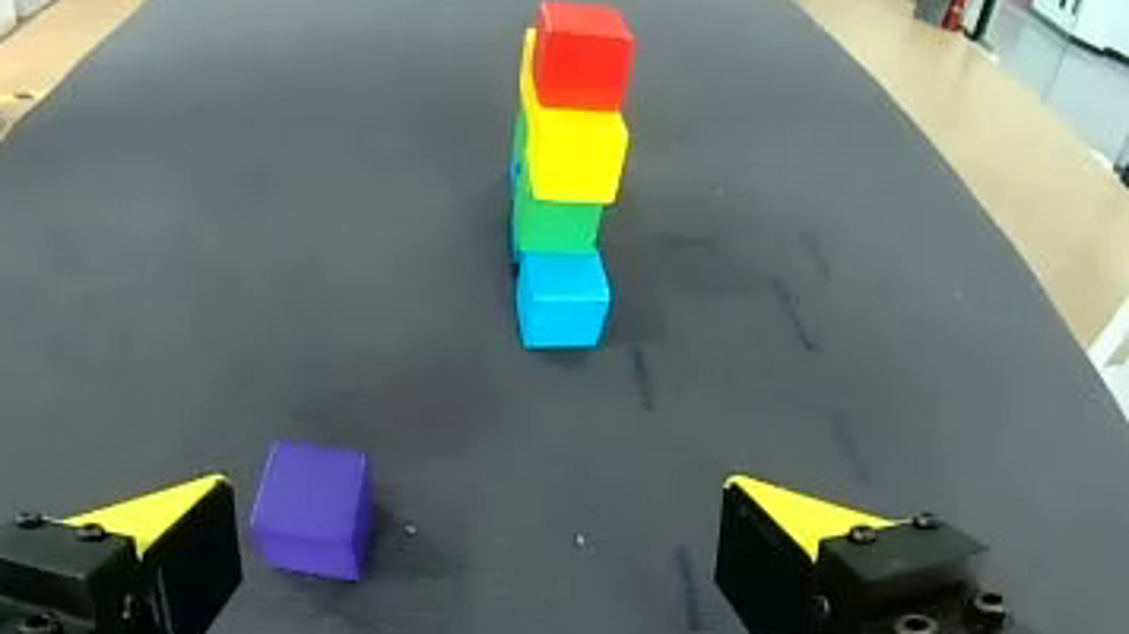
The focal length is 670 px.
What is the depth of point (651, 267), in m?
0.313
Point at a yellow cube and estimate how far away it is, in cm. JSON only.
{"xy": [578, 150], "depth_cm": 23.1}
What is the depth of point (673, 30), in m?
0.555
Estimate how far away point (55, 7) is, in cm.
251.6
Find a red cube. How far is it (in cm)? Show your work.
Location: (585, 55)
Edge pixels: (534, 51), (632, 60)
Span in pixels = √((632 − 534)² + (60 − 51)²) = 98 px
True span ≈ 3.4 cm
Distance = focal length × true span / span in pixels = 670 × 3.4 / 98 = 23.2 cm
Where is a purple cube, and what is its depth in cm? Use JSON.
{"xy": [315, 511], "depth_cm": 17.3}
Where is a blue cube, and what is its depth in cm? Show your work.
Location: (562, 290)
Edge pixels: (518, 299), (610, 299)
Span in pixels = 610 − 518 = 92 px
True span ≈ 3.5 cm
Distance = focal length × true span / span in pixels = 670 × 3.5 / 92 = 25.5 cm
